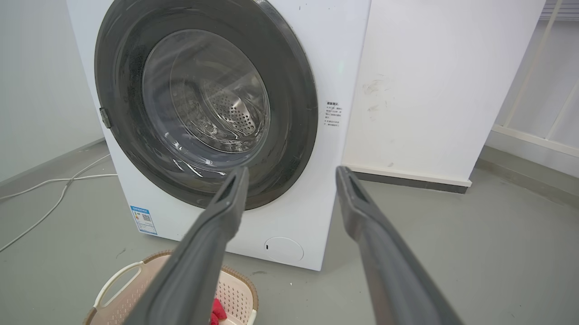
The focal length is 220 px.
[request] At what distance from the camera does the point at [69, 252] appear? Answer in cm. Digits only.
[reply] 69.6
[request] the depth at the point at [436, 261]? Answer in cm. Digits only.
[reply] 73.1
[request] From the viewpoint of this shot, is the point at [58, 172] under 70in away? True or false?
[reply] True
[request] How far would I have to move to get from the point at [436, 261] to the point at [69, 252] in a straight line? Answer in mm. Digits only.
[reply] 1207
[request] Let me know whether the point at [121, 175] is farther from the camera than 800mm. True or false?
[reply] False
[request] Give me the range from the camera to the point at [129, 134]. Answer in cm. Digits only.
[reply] 52.2
